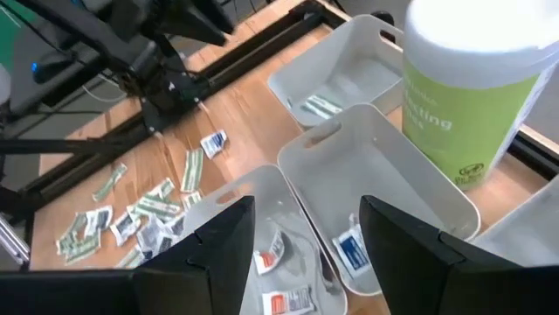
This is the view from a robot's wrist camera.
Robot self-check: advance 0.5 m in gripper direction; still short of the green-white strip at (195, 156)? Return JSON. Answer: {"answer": false}
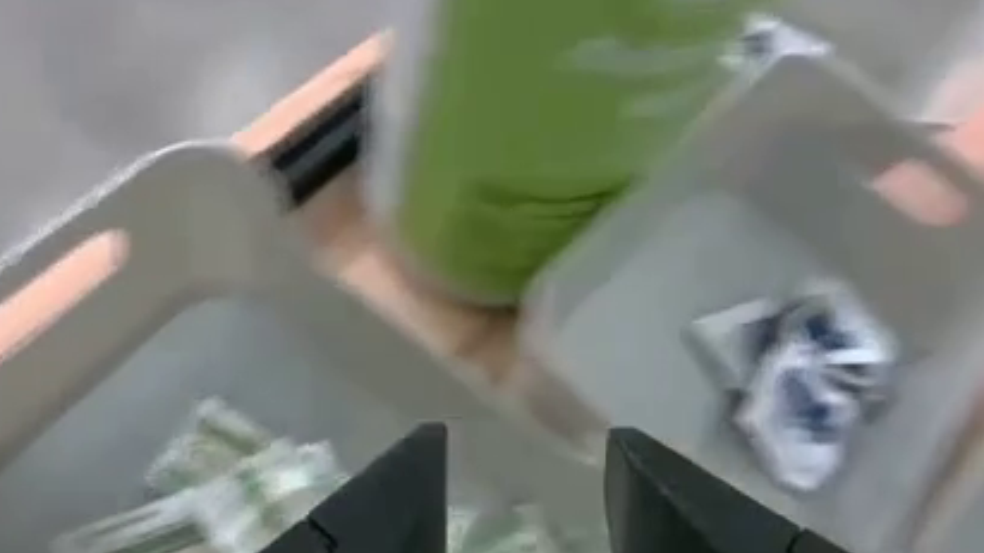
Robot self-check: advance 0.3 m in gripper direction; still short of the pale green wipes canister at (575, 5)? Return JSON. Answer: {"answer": false}
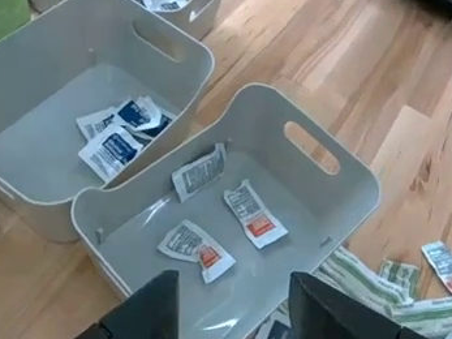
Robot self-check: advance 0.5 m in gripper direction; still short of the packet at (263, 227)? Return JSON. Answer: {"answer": false}
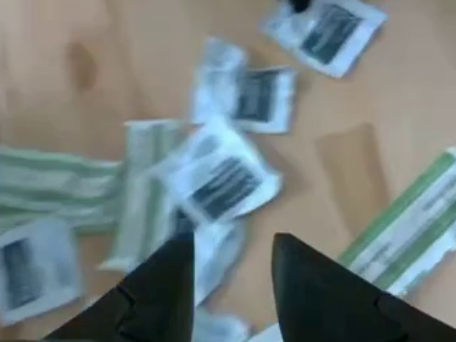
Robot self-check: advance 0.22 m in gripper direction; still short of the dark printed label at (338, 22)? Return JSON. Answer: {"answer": false}
